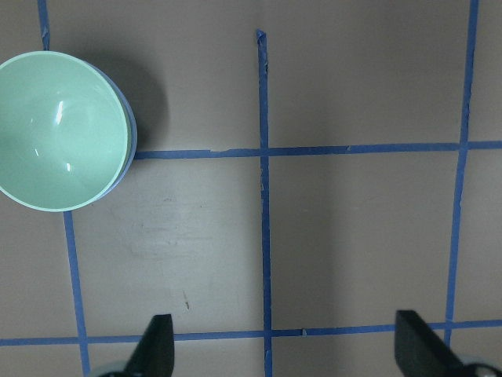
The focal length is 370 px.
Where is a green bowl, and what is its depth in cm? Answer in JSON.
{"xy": [58, 129], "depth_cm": 44.1}
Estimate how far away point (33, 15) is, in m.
0.423
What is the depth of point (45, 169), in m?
0.433
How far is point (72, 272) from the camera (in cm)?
49.1
